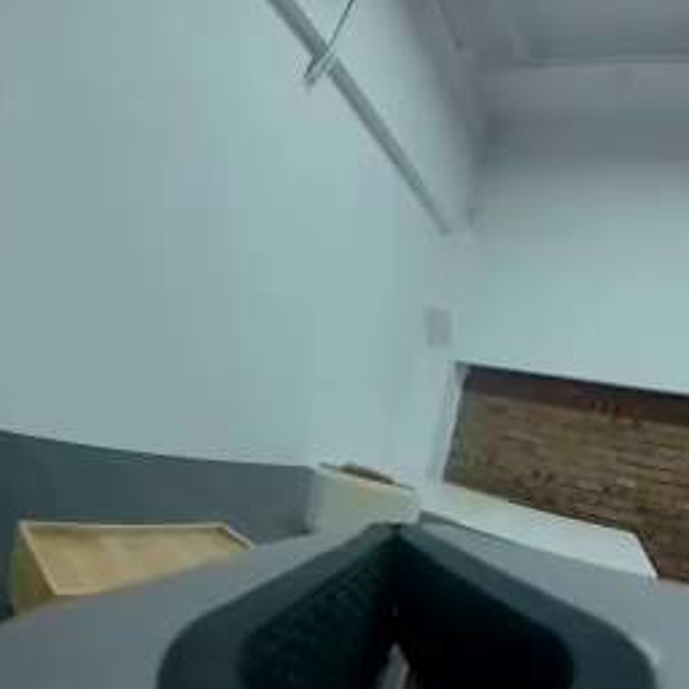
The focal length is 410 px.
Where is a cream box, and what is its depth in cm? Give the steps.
Pixel: (361, 493)
Endpoints: (310, 499), (418, 499)
Span in pixels = 418 − 310 = 108 px
Actual span ≈ 18.6 cm
Distance from the camera = focal length × actual span ÷ span in pixels = 410 × 18.6 ÷ 108 = 70.6 cm
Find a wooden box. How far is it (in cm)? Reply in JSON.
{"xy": [119, 561], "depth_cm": 25.8}
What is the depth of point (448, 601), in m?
0.079
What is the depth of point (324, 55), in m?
1.123
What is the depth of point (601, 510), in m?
1.592
